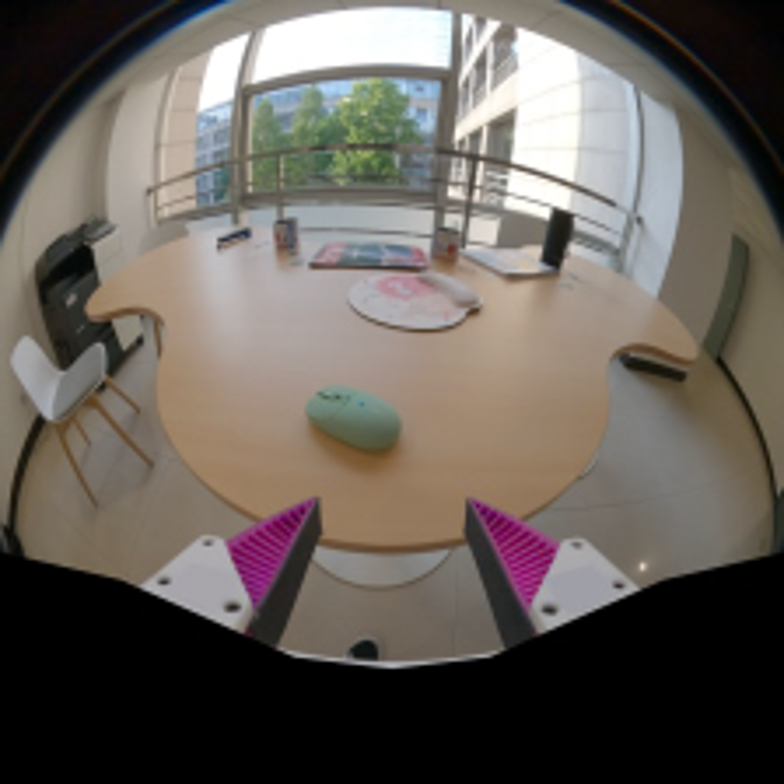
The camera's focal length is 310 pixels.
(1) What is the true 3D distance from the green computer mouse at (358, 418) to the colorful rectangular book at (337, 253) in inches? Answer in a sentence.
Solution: The colorful rectangular book at (337, 253) lies at a distance from the green computer mouse at (358, 418) of about 23.0in.
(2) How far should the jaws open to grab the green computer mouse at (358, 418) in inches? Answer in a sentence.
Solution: A gripper closing on the green computer mouse at (358, 418) needs an opening of about 2.1in.
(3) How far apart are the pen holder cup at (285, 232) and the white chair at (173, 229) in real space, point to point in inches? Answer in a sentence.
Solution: The white chair at (173, 229) lies at a distance from the pen holder cup at (285, 232) of about 48.8in.
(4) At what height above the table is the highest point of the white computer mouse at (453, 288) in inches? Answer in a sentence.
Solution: Measured up from the table, the highest point of the white computer mouse at (453, 288) is at 0.9in.
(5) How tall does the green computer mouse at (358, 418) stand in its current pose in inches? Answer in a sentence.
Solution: In this pose, the height of the green computer mouse at (358, 418) is 1.2in.
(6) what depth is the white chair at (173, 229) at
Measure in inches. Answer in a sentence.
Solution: From the viewpoint of this photo, the white chair at (173, 229) is 49.0in away.
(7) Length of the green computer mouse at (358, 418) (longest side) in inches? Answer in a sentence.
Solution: Tip to tip, the green computer mouse at (358, 418) measures about 3.7in.
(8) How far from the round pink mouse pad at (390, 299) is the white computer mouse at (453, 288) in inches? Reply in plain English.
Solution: Straight-line distance, the white computer mouse at (453, 288) to the round pink mouse pad at (390, 299): 5.0in.
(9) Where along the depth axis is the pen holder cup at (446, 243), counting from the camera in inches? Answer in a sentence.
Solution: The z-distance from the camera to the pen holder cup at (446, 243) is 27.4in.
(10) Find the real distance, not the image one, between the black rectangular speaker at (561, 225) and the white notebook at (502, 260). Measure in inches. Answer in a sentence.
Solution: The Euclidean distance from the black rectangular speaker at (561, 225) to the white notebook at (502, 260) measures 11.2in.
